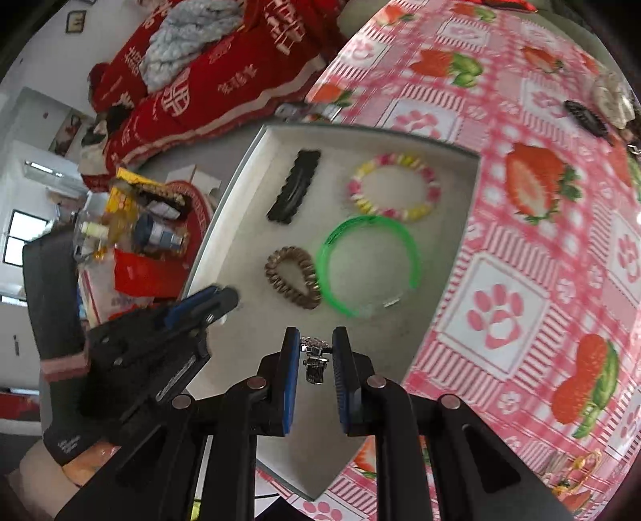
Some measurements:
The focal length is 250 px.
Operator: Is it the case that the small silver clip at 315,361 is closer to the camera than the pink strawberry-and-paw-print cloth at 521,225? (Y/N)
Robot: Y
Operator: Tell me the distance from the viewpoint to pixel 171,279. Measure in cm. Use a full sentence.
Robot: In this image, the depth of pixel 171,279 is roughly 51.0 centimetres.
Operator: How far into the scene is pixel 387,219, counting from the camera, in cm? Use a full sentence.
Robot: In this image, the depth of pixel 387,219 is roughly 17.4 centimetres.
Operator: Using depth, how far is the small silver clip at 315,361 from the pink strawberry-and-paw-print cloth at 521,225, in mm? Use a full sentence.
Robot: The direct distance between the small silver clip at 315,361 and the pink strawberry-and-paw-print cloth at 521,225 works out to 179 millimetres.
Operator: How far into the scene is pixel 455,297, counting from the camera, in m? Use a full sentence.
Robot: In this image, the depth of pixel 455,297 is roughly 0.155 metres.
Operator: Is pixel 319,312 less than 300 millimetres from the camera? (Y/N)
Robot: Y
